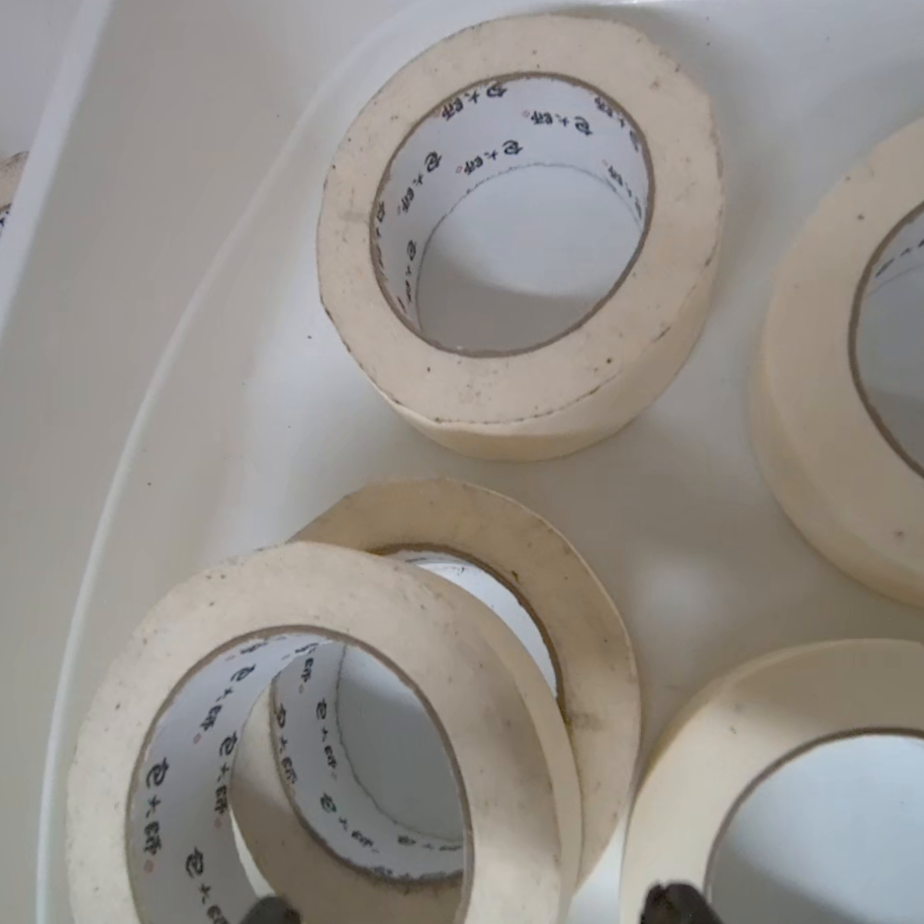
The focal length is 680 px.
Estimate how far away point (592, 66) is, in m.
0.196
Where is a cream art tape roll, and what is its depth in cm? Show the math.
Pixel: (531, 89)
Edges: (321, 214), (717, 258)
Apparent size = √((717 - 321)² + (258 - 214)²) = 398 px
True size ≈ 11.6 cm
Depth = focal length · true size / apparent size = 680 · 11.6 / 398 = 19.8 cm
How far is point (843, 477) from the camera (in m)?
0.164
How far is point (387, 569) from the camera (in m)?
0.146
